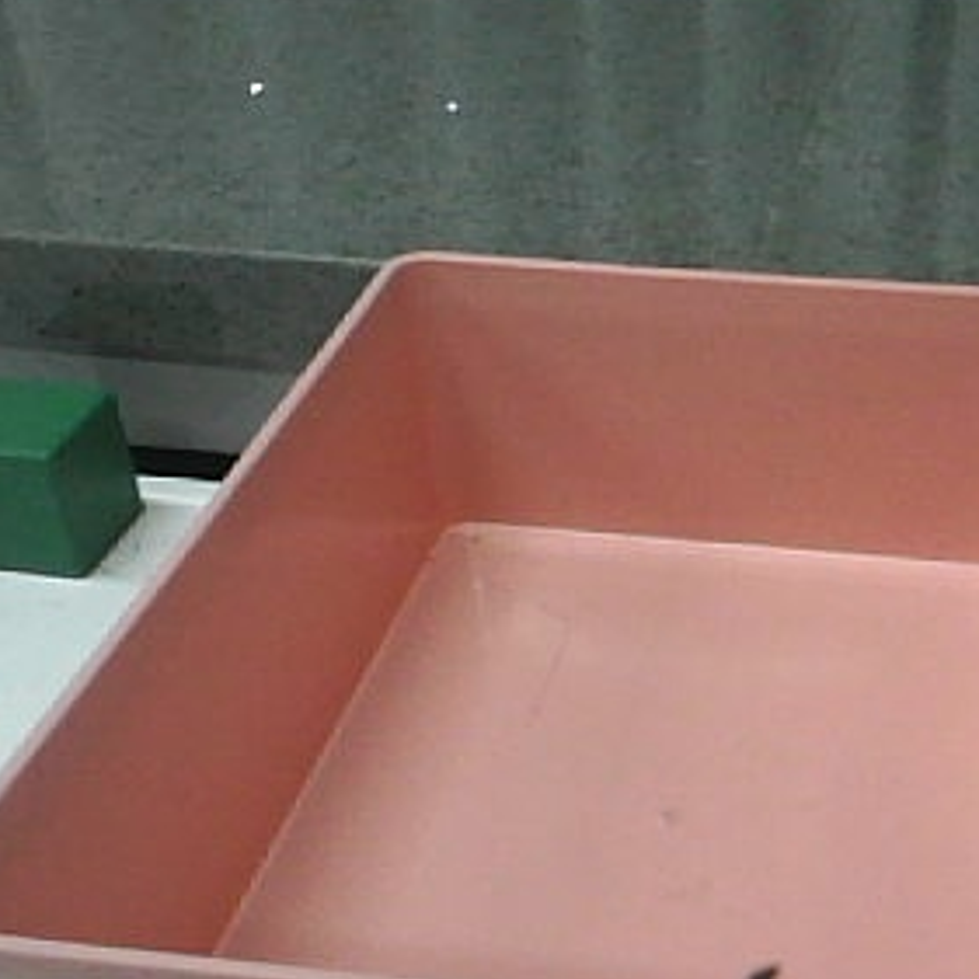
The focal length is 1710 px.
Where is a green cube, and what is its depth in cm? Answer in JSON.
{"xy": [29, 468], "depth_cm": 57.2}
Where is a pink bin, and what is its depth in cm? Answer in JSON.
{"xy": [639, 639], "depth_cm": 56.4}
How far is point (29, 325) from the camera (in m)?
0.62
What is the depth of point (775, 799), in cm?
50.2
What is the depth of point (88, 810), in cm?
38.9
